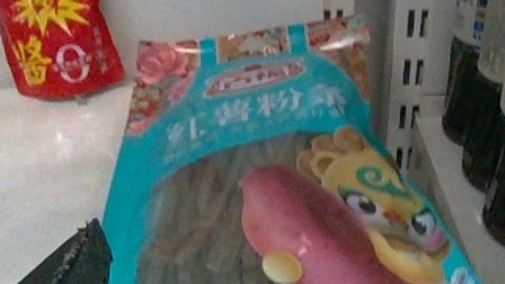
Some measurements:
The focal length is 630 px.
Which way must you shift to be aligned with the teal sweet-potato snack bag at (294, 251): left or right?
Going by the photo, left.

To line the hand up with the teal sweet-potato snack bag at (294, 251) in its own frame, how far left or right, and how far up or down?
It's 0.5 in left and 5.7 in down.

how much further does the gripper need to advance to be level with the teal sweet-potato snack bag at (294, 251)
Looks like 6.1 in.

